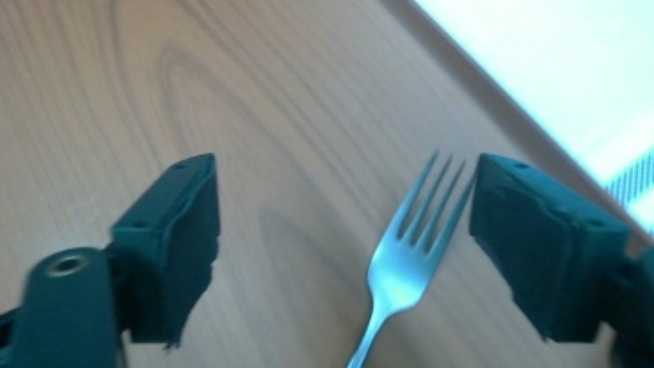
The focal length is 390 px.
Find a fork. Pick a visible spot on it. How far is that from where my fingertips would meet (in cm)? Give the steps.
Where the fingertips would meet: pixel (340, 177), depth: about 11.2 cm
Fork: pixel (406, 258), depth: about 15.8 cm
Ahead = object depth - fingertip depth = 15.8 - 11.2 = 4.6 cm
Right of the fingertips: about 3.0 cm
Down from the fingertips: about 3.6 cm
Straight-line distance = sqrt(ahead^2 + right^2 + down^2) = sqrt(4.6^2 + 3.0^2 + 3.6^2) = 6.6 cm
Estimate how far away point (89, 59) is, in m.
0.209
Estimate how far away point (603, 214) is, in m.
0.069
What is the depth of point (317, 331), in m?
0.150
